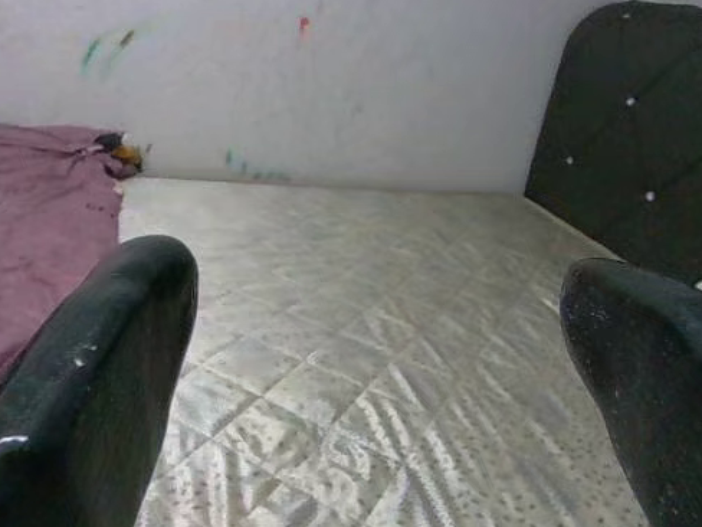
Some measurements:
Depth of the spot at pixel (422,333) from the viewer? A rough figure will do. Use a full sentence.
The range from the camera to the spot at pixel (422,333) is 923 millimeters.

Has the spot at pixel (532,285) got more than 500 millimeters of space between it and the camera? Reply YES or NO.
YES.

Check if the spot at pixel (215,254) is closer to camera than the spot at pixel (212,402). Reply YES or NO.
NO.

I want to know how far the spot at pixel (433,395) is from the camera. A rough figure will do. Use a full sentence.
The picture puts the spot at pixel (433,395) at a depth of 785 millimeters.

Could you estimate how far the spot at pixel (620,303) is from the camera? A rough figure will do. Use a full sentence.
The distance from the camera to the spot at pixel (620,303) is 85 millimeters.

